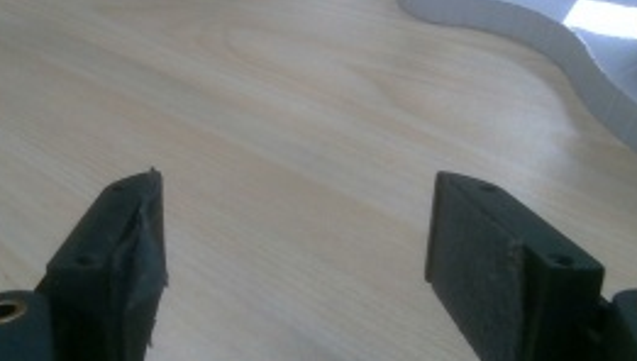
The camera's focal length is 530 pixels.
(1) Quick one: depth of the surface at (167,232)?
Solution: 170 mm
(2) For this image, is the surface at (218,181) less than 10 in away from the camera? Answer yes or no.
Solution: Yes
